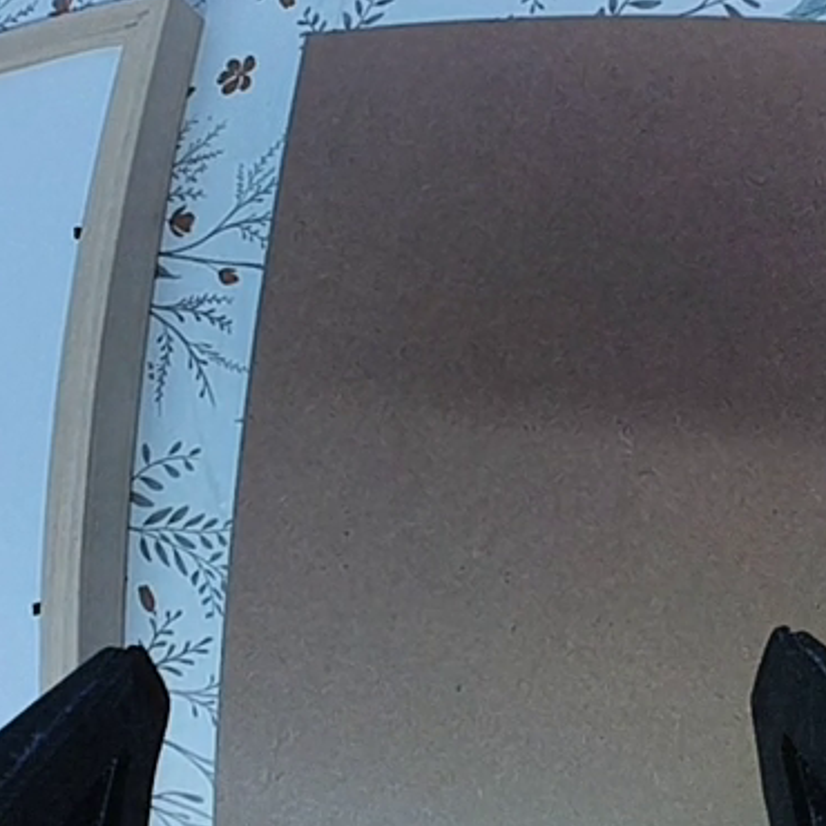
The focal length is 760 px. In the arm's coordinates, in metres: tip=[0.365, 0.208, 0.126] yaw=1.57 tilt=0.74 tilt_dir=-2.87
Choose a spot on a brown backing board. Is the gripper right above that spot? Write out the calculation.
Brown backing board: at (679, 340)
Spot straight below the gripper: (553, 593)
Offset right in the picture ≈ 0.039 m
Offset up in the picture ≈ 0.070 m
Picture right, in the arm's axes = (cos(yaw), sin(yaw)) = (cos(1.57), sin(1.57)) = (0.001, 1.000)
Picture up, in the arm's axes = (-sin(yaw), cos(yaw)) = (-1.000, 0.001)
Move = offset right × picture right + offset up × picture up = 0.039 × (0.001, 1.000) + 0.070 × (-1.000, 0.001) = (-0.070, 0.039) m
New position = tip + move = (0.365, 0.208) + (-0.070, 0.039) = (0.295, 0.247) m
Distance to move = √((-0.070)² + 0.039²) = 0.080 m
Lined up (within 0.02 m)? 0.080 ≥ 0.02, so no
